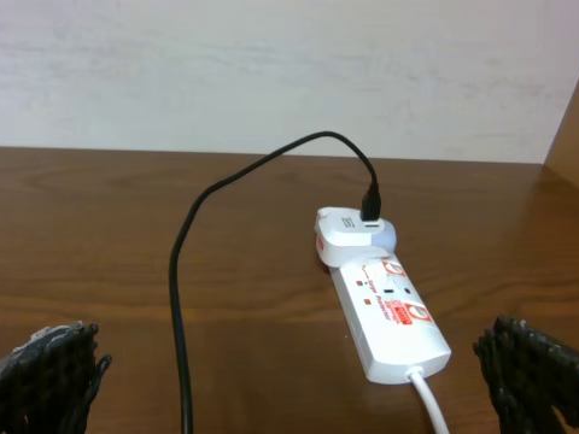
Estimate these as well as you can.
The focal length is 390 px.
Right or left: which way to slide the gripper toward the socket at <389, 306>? right
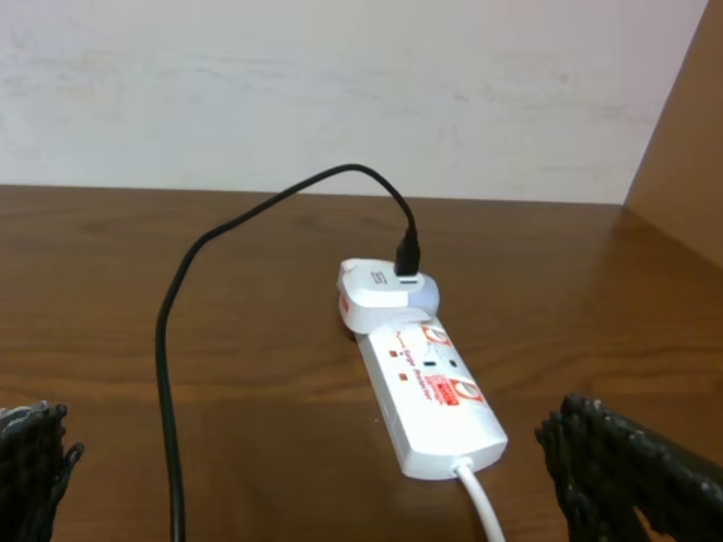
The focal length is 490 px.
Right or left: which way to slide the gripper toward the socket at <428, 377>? right
